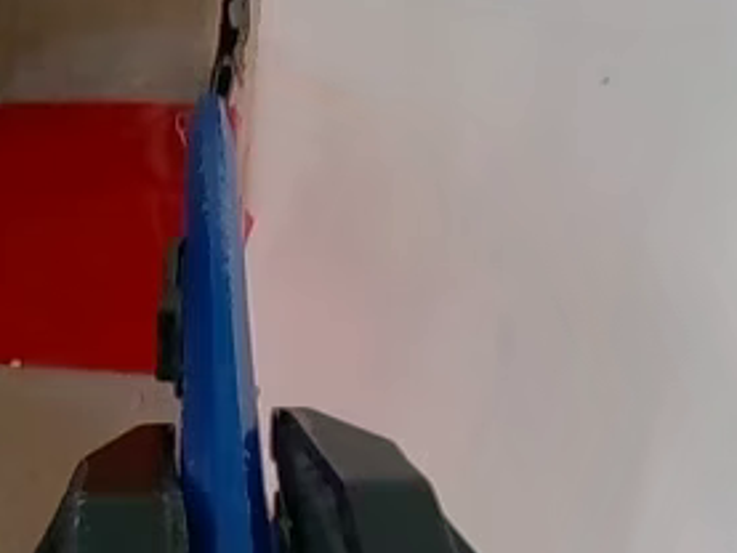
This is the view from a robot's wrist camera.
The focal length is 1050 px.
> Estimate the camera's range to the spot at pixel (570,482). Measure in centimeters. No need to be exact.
21 cm.
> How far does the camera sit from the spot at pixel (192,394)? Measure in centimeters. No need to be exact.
9 cm.
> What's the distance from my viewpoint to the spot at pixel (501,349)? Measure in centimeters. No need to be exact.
22 cm.
